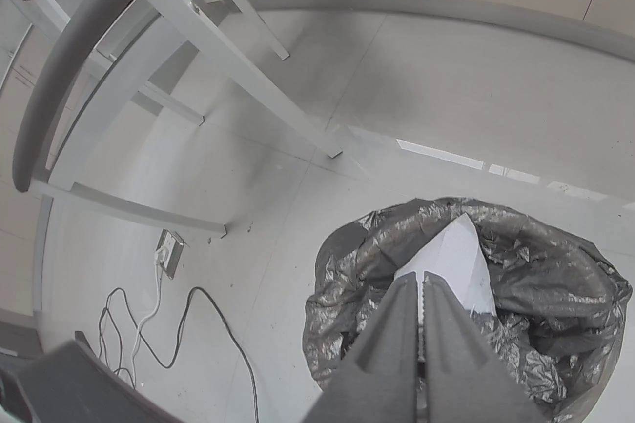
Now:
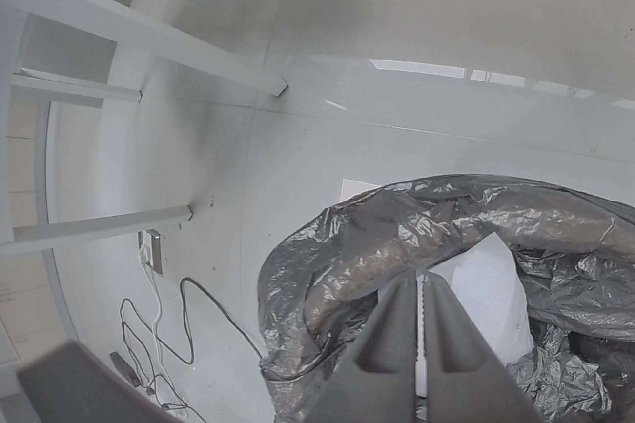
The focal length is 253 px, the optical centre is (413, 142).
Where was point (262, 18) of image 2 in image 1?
[330, 93]
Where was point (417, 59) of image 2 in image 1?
[446, 150]
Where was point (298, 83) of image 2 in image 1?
[351, 152]
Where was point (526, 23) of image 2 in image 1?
[534, 132]
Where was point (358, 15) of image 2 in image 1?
[407, 109]
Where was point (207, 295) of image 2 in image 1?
[214, 307]
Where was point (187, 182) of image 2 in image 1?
[230, 205]
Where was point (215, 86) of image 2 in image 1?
[278, 135]
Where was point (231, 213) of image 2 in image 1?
[266, 241]
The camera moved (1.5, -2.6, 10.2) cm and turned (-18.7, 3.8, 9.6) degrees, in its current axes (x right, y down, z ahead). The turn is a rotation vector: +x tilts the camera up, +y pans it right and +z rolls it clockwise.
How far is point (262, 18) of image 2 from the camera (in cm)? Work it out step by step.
In image 1: (330, 93)
Lens distortion: too large to triangulate
Depth: about 39.9 cm
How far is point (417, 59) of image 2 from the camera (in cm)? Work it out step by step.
In image 1: (446, 150)
Lens distortion: small
With the camera's turn undone = (446, 150) rotated by (18.7, -3.8, -9.6) degrees = (424, 61)
Parallax in x = 424 - 417 = 7 px, too small to triangulate
Depth: about 35.4 cm
